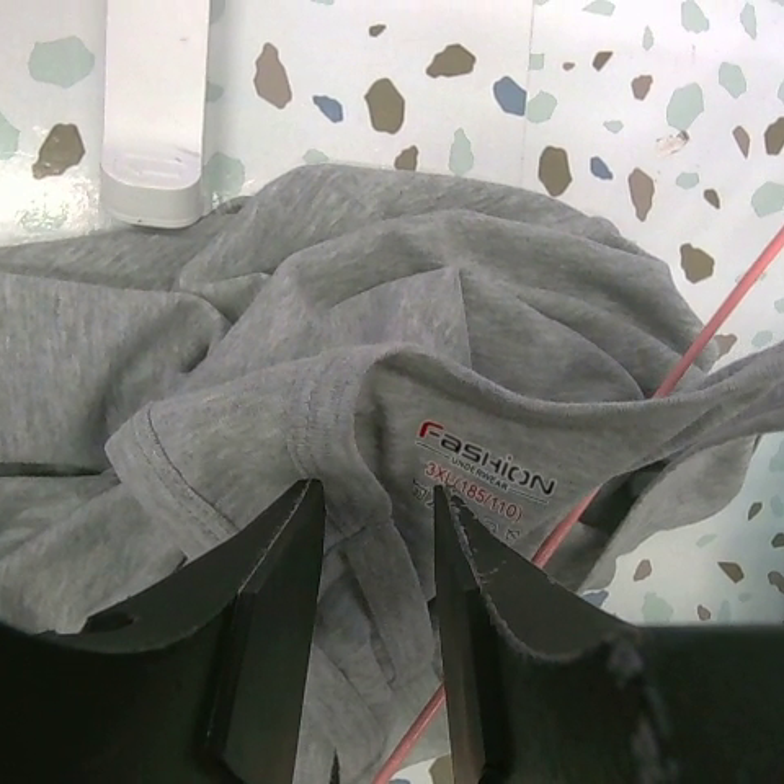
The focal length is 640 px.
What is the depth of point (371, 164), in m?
0.232
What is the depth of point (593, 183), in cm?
25.7
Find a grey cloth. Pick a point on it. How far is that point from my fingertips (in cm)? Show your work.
Where the fingertips would meet: pixel (376, 502), depth: about 14.8 cm
Grey cloth: pixel (98, 400), depth: about 19.1 cm
Ahead = object depth - fingertip depth = 19.1 - 14.8 = 4.3 cm
Right of the fingertips: about -8.6 cm
Down from the fingertips: about -2.3 cm
Total distance = sqrt(ahead^2 + right^2 + down^2) = sqrt(4.3^2 + (-8.6)^2 + (-2.3)^2) = 9.9 cm
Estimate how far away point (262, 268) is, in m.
0.215
